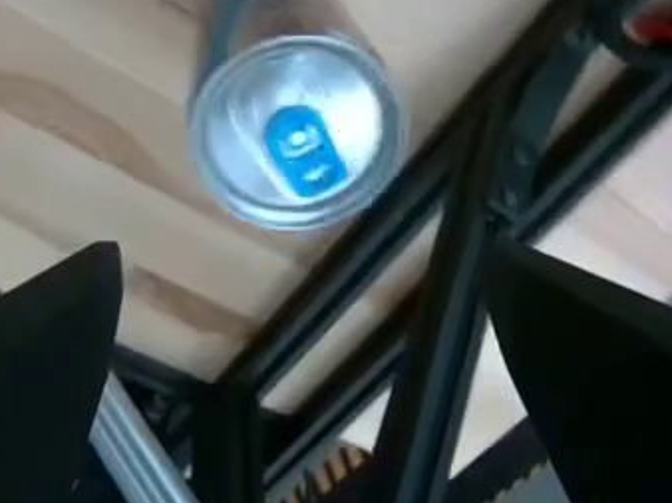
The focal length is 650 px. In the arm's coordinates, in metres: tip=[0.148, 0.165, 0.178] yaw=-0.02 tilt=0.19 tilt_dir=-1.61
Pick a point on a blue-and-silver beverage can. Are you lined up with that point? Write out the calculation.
Blue-and-silver beverage can: pixel (297, 128)
Going straight down, the gripper lands at: (299, 130)
Error right in the picture ~ -0.001 m
Error up in the picture ~ 0.000 m
Picture right, in the arm's axes = (cos(yaw), sin(yaw)) = (cos(-0.02), sin(-0.02)) = (1.000, -0.020)
Picture up, in the arm's axes = (-sin(yaw), cos(yaw)) = (0.020, 1.000)
Move = error right * picture right + error up * picture up = -0.001 * (1.000, -0.020) + 0.000 * (0.020, 1.000) = (-0.001, 0.000) m
Target = tip + move = (0.148, 0.165) + (-0.001, 0.000) = (0.147, 0.165) m
Distance to move = sqrt((-0.001)**2 + 0.000**2) = 0.001 m
Lined up (within 0.02 m)? 0.001 < 0.02, so yes
